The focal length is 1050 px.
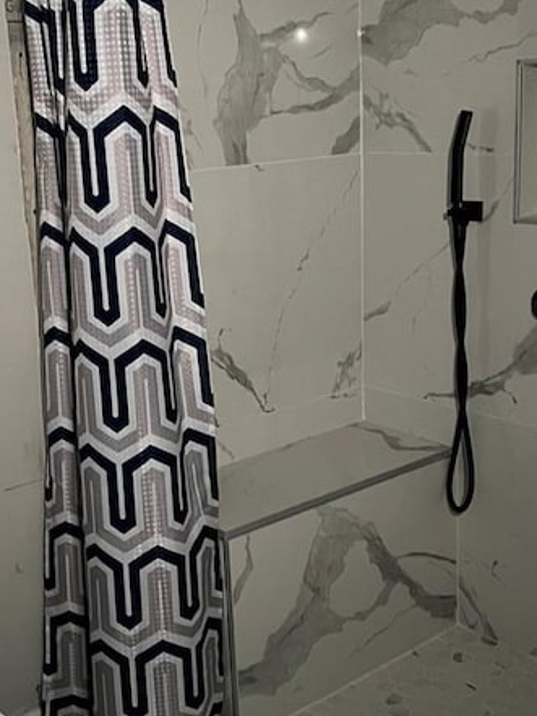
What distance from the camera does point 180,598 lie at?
2098 millimetres

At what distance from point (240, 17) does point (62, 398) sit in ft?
3.07

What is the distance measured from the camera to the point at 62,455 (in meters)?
2.13

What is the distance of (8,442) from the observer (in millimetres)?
2139

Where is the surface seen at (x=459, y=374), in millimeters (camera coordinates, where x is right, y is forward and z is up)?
(448, 2479, -38)

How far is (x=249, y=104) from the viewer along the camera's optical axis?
2.39m

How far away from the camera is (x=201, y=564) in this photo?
2.15m

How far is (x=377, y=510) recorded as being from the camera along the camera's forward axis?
2.43 meters

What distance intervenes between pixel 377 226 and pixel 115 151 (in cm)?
90

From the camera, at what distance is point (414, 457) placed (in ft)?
8.30

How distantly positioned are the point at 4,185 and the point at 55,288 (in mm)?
220

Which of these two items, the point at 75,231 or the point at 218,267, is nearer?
the point at 75,231

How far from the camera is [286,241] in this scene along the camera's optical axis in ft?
8.23

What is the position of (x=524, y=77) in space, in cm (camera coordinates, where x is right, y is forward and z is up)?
(54, 223, 59)

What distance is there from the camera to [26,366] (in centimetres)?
214

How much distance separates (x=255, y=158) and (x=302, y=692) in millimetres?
1213

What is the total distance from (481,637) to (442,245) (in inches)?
38.0

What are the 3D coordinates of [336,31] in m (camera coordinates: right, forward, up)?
(0.16, 2.52, 0.77)

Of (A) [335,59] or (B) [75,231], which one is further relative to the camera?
(A) [335,59]

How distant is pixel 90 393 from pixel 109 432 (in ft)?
0.27

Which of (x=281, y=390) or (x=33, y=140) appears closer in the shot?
(x=33, y=140)
